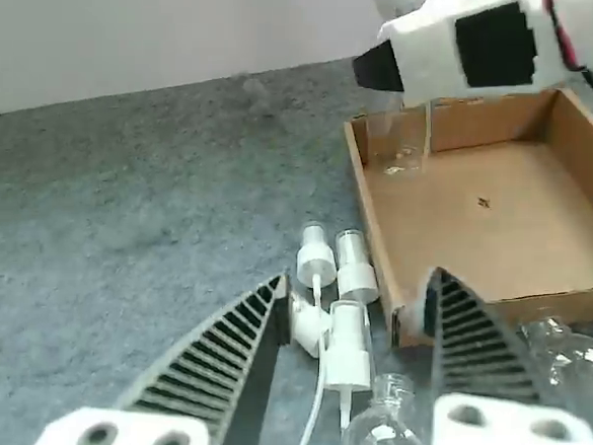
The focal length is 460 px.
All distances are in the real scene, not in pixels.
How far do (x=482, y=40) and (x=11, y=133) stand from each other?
415 millimetres

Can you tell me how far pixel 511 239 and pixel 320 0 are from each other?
10.40 inches

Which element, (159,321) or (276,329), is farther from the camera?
(159,321)

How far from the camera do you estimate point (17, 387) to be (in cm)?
25.5

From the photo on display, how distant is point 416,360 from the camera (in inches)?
9.31

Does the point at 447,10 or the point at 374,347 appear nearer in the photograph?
the point at 447,10

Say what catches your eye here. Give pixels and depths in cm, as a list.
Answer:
- cardboard box [488, 229]: 28.4 cm

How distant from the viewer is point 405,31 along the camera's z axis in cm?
18.5

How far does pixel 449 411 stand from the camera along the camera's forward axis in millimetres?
76

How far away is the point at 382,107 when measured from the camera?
28.5 cm

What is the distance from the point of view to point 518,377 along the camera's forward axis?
0.280 ft

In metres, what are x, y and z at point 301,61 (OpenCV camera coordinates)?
(0.005, -0.155, 0.439)

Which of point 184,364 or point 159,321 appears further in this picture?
point 159,321

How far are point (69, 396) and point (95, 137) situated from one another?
0.233 meters

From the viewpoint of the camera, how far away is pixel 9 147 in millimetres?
406

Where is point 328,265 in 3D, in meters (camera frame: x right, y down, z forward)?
(0.019, 0.024, 0.263)

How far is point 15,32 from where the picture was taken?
0.401m
